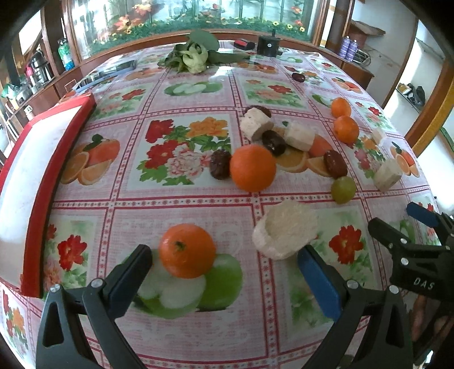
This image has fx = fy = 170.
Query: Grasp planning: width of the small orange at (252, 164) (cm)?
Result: 3.4 centimeters
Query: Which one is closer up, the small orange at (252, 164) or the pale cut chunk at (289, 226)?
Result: the pale cut chunk
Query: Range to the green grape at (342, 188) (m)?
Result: 0.125 meters
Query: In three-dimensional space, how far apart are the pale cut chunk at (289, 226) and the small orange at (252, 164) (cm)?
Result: 4.8 centimeters
